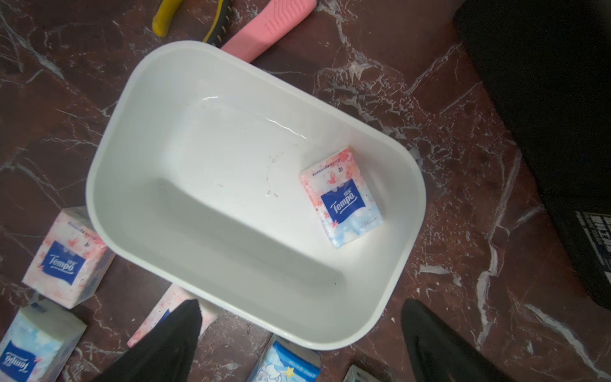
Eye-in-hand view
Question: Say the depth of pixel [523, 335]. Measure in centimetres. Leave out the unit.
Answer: 23.5

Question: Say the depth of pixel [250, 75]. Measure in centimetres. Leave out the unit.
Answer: 16.4

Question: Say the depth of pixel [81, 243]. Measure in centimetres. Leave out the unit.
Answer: 19.8

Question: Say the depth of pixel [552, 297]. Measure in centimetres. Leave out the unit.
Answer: 23.4

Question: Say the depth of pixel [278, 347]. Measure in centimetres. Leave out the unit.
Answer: 20.8

